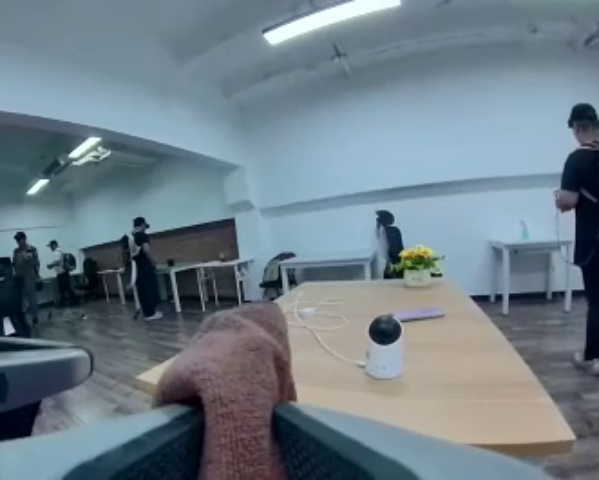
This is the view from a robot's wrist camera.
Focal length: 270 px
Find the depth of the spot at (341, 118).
Approximately 3.48 m.
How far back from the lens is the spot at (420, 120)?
Approximately 3.18 m.
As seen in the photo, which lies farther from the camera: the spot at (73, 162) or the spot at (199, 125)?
The spot at (73, 162).
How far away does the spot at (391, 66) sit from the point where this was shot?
Approximately 3.21 m.
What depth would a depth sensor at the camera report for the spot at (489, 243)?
Approximately 3.07 m.
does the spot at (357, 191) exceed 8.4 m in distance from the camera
No.
